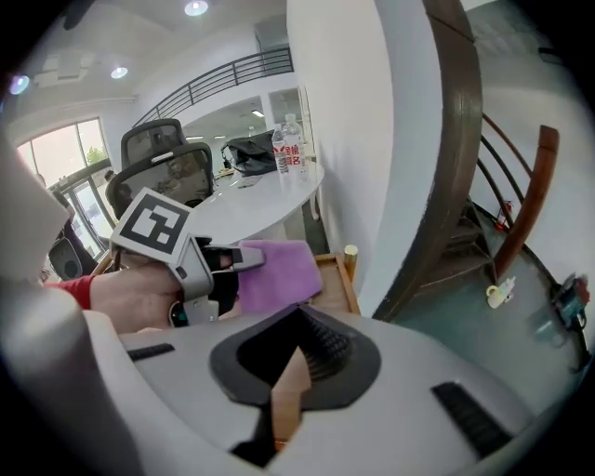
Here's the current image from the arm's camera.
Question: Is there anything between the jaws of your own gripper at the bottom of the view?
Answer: A light brown, pointed piece is visible at the dark opening of my gripper, but I can't tell whether it's being held or is part of the gripper.

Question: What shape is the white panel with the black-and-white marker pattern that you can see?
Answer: Square

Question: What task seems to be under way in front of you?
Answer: Someone seems to be handling a purple cloth with a hand-held gripper, perhaps to fold or move it.

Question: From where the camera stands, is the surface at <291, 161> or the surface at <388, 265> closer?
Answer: surface at <388, 265>

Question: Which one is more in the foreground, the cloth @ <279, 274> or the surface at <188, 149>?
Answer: cloth @ <279, 274>

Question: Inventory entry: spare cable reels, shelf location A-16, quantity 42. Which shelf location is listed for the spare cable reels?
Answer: A-16

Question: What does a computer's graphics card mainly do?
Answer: It processes and produces the images shown on the screen.

